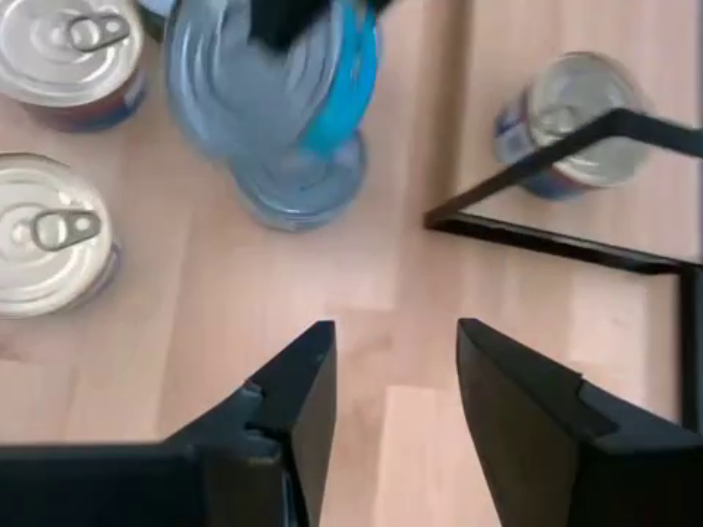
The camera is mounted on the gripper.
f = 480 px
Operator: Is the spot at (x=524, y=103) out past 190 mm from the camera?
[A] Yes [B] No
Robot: A
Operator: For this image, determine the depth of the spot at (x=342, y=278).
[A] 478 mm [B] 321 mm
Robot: B
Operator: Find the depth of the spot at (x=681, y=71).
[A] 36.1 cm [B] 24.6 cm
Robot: A
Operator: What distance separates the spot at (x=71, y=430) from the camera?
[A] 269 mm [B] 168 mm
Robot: A
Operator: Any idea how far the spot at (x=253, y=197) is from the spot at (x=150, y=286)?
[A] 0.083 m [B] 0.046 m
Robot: A
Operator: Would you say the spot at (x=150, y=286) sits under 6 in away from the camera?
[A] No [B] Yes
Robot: A
